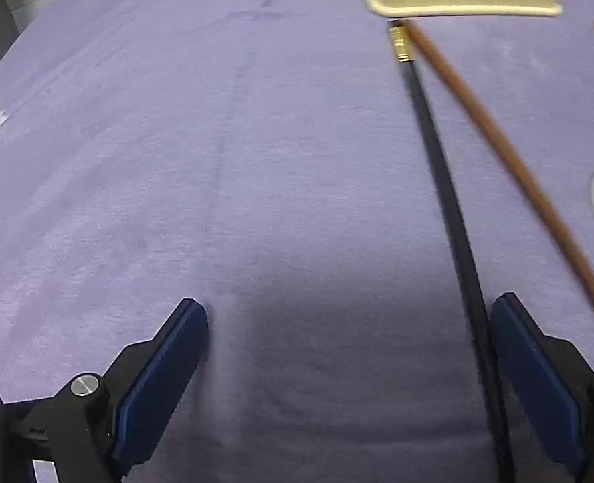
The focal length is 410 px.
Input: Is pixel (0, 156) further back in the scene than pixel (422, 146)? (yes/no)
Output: yes
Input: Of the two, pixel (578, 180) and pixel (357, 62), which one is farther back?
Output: pixel (357, 62)
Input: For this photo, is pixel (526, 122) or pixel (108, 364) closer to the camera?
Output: pixel (108, 364)
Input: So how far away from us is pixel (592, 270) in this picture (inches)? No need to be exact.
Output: about 4 inches
